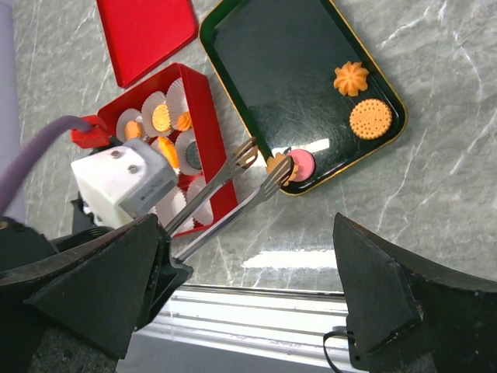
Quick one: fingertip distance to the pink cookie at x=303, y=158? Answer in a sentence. The Euclidean distance from the gripper fingertips to the pink cookie at x=303, y=158 is 10.7 inches.
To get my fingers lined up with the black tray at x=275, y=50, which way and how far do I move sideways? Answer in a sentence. I need to move sideways to line up with the black tray, and the move is 1.3 inches to the right.
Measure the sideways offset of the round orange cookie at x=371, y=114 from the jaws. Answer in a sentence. The TCP must translate sideways to align with the round orange cookie at x=371, y=114, by 5.7 inches to the right.
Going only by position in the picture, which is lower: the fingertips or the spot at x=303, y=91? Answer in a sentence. The fingertips are lower in the picture.
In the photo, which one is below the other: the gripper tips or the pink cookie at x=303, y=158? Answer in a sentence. The gripper tips appear below the pink cookie at x=303, y=158 in the photo.
